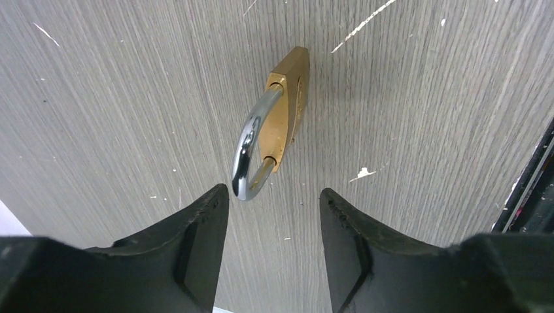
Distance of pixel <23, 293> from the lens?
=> Approximately 3.3 cm.
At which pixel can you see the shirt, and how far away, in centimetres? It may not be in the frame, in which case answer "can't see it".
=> can't see it
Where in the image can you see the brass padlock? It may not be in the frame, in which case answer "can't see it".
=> <287, 117>
